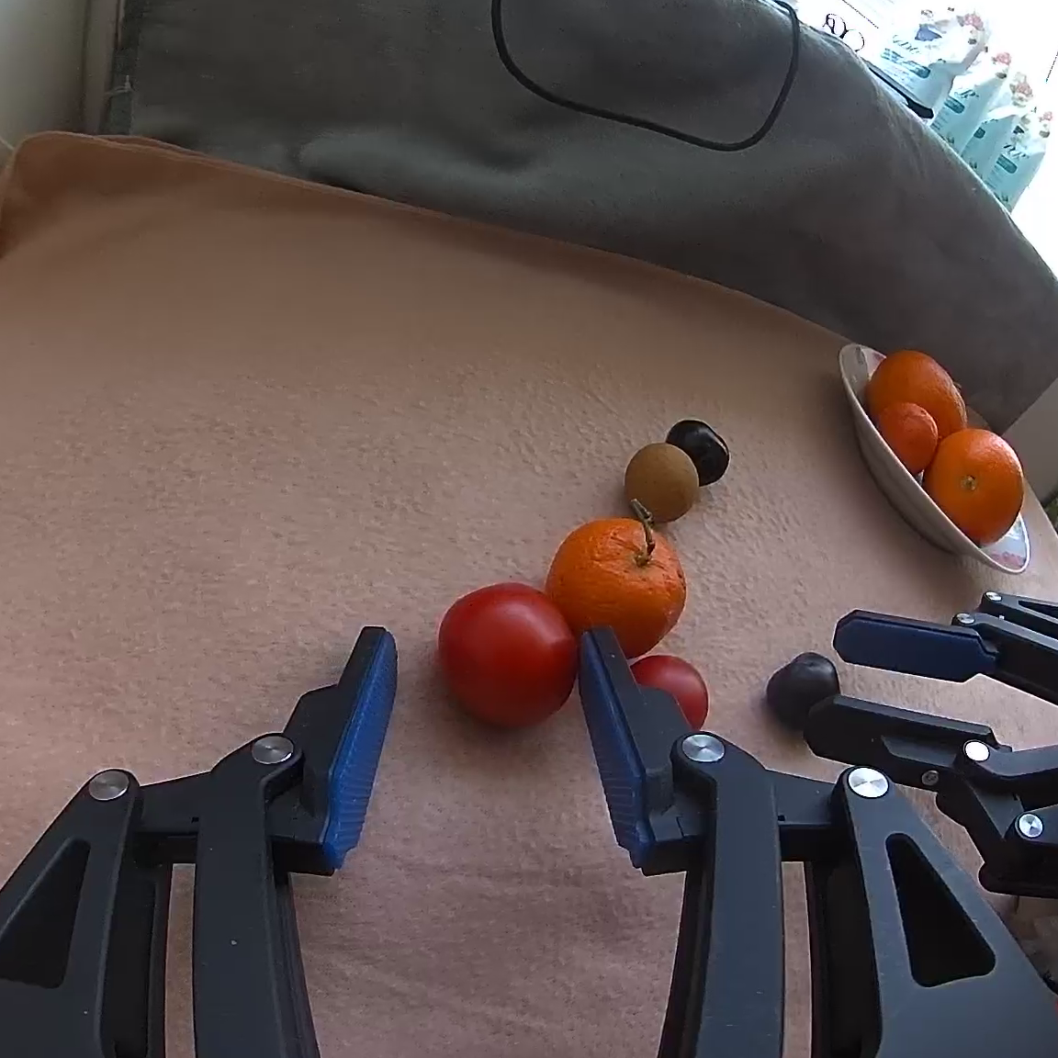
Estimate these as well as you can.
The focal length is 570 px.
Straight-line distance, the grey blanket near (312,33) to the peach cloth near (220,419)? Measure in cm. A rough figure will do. That's roughly 20 cm.
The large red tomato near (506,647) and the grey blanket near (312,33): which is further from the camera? The grey blanket, by depth.
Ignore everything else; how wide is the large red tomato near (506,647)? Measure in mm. Just about 29 mm.
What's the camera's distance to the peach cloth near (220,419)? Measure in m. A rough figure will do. Somewhere near 0.15 m.
